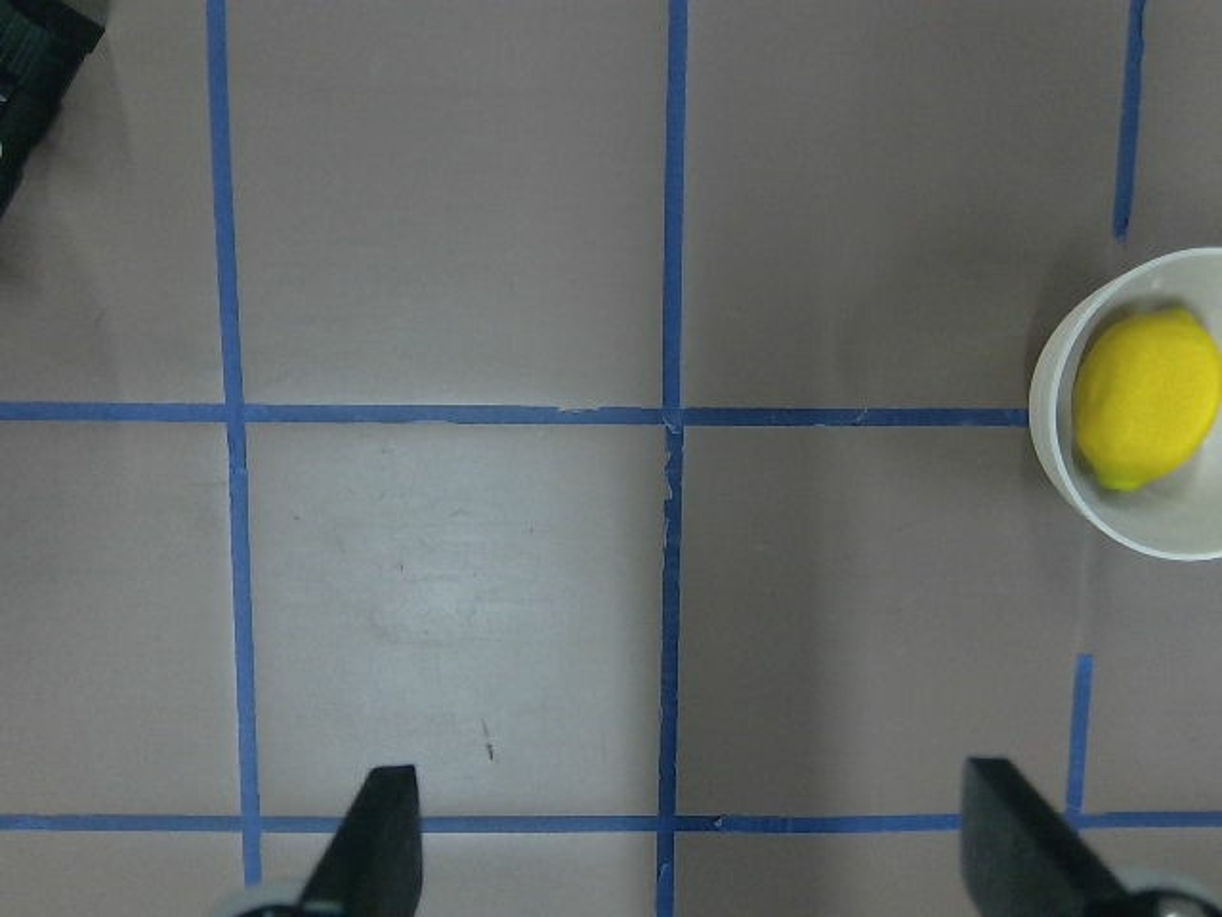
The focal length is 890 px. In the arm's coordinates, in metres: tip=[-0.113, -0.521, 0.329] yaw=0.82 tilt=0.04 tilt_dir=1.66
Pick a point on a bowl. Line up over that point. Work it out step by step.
Bowl: pixel (1169, 520)
Going straight down, the gripper lands at: (626, 516)
Gap right in the picture ≈ 0.288 m
Gap up in the picture ≈ -0.005 m
Picture right, in the arm's axes = (cos(yaw), sin(yaw)) = (cos(0.82), sin(0.82)) = (0.682, 0.731)
Picture up, in the arm's axes = (-sin(yaw), cos(yaw)) = (-0.731, 0.682)
Move = gap right × picture right + gap up × picture up = 0.288 × (0.682, 0.731) + (-0.005) × (-0.731, 0.682) = (0.200, 0.207) m
Goal = tip + move = (-0.113, -0.521) + (0.200, 0.207) = (0.087, -0.314) m
Distance to move = √(0.200² + 0.207²) = 0.288 m
Lined up to begin with (within 0.02 m)? 0.288 ≥ 0.02, so no
